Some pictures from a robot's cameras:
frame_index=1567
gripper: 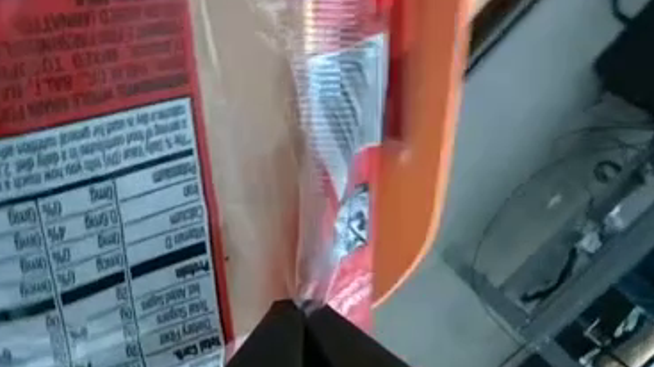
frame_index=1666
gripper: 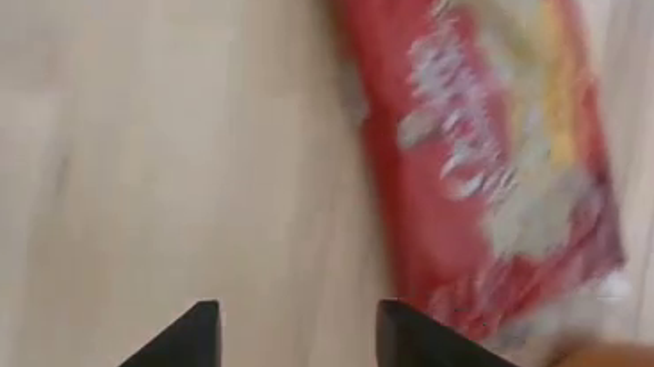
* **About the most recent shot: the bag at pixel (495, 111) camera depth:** 0.21 m.
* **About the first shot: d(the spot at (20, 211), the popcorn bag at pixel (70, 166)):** 0.01 m.
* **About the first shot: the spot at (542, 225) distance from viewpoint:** 2.65 m.
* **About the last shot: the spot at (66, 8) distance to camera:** 0.15 m.
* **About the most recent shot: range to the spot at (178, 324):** 0.09 m.
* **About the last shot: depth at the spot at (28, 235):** 0.15 m.
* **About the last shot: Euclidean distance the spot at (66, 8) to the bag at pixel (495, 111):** 0.14 m.
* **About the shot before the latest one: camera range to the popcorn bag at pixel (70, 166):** 0.10 m.
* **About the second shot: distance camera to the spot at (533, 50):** 0.22 m.
